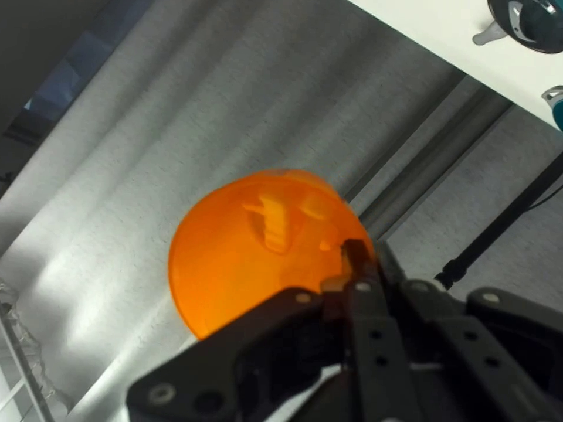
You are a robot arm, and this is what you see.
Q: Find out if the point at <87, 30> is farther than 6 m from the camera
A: No
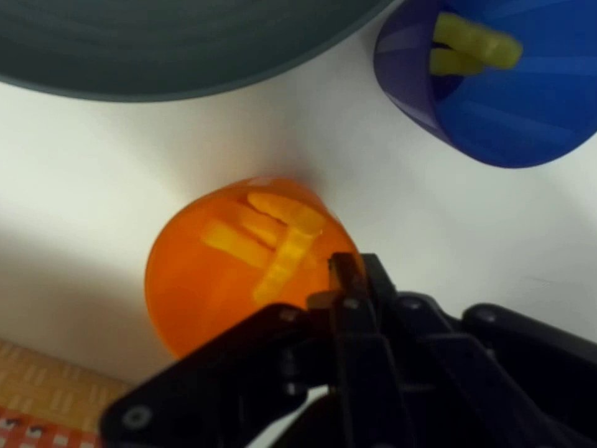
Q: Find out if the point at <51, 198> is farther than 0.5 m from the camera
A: No
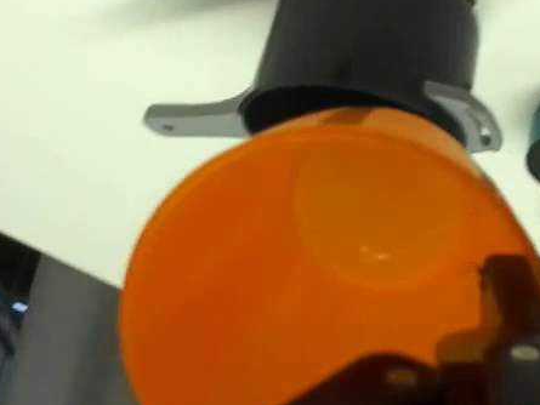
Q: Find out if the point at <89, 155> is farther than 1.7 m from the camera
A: No
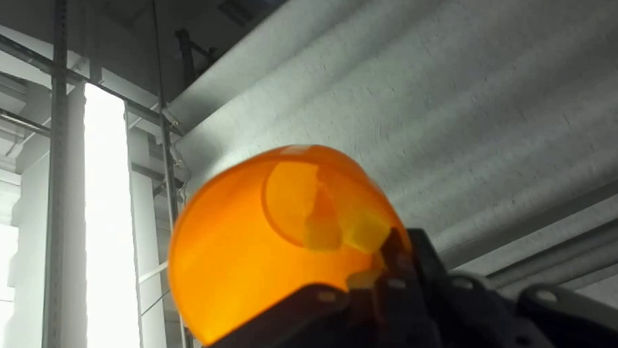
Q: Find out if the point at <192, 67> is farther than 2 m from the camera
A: Yes
